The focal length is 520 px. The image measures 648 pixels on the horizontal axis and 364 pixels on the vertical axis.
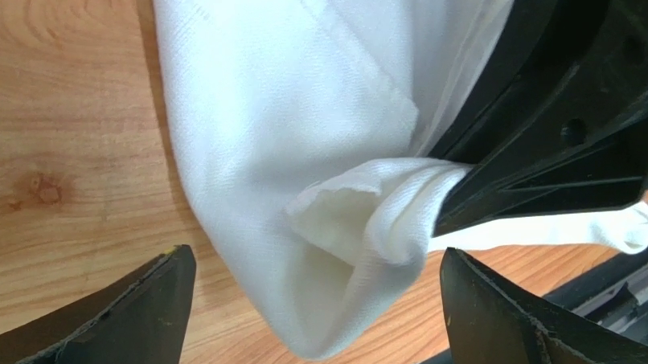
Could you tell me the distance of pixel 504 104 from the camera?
0.612 ft

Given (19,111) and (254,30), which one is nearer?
(19,111)

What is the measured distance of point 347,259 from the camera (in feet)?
0.561

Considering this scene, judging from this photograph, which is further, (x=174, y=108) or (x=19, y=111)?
(x=174, y=108)

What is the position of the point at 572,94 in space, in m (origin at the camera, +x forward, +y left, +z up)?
(0.148, -0.070, 0.025)

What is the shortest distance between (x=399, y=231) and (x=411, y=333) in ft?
0.353

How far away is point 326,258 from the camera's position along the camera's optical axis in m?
0.174

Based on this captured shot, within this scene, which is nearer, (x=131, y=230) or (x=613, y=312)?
(x=131, y=230)

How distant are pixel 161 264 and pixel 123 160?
5.0cm

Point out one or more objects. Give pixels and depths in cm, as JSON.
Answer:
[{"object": "napkin", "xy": [280, 81], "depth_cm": 18.6}]

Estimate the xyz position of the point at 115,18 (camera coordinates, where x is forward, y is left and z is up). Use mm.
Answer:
(155, 62, 49)

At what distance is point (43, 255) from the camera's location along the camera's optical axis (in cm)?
14.9

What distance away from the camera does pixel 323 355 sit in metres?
0.158

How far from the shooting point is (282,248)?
17.1 centimetres

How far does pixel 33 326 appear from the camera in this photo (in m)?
0.088

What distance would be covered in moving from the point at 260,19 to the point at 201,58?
2.7 centimetres

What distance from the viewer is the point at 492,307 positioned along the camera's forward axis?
0.105 metres

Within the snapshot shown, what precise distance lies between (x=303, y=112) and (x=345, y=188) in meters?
0.038
